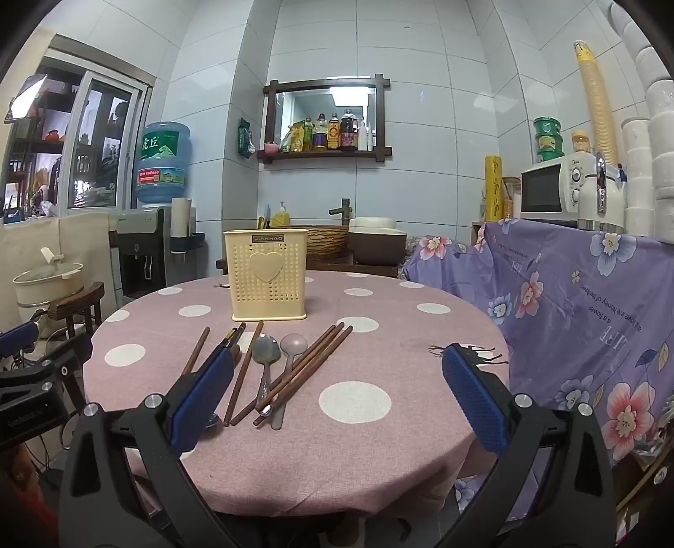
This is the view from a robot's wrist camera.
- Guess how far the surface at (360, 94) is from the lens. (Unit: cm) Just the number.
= 129.3
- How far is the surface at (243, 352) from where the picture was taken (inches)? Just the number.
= 12.7
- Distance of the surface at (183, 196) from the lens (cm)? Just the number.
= 107.8
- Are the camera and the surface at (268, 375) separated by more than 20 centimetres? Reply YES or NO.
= YES
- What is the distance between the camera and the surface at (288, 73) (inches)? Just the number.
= 50.9
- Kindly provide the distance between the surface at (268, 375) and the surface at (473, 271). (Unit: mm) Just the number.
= 920
